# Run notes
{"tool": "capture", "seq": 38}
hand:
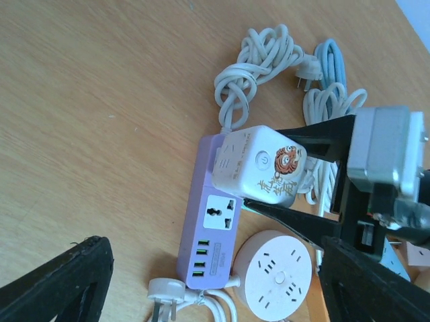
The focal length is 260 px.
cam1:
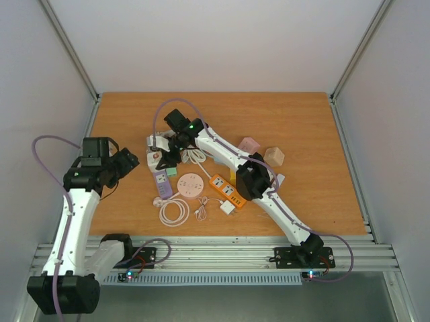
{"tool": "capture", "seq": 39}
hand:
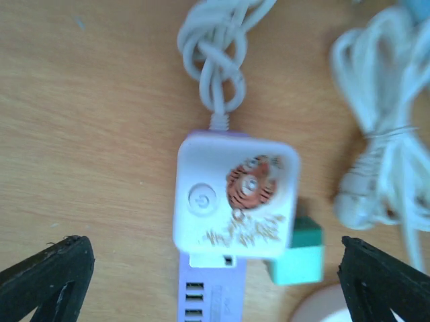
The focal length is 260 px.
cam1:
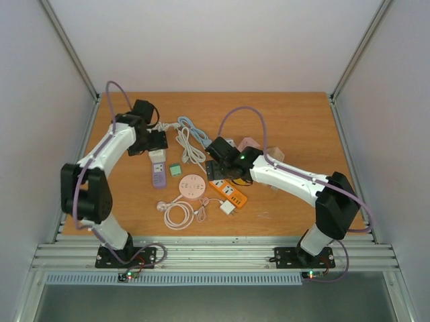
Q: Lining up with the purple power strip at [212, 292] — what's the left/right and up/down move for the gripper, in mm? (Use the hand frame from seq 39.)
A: left: 2 mm / down: 100 mm
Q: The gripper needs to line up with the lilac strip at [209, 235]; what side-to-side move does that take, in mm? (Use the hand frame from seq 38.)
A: left: 7 mm
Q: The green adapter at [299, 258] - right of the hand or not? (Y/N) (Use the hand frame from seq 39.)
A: Y
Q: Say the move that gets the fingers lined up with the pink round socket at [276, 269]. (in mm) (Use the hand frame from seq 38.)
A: right: 71 mm / down: 179 mm
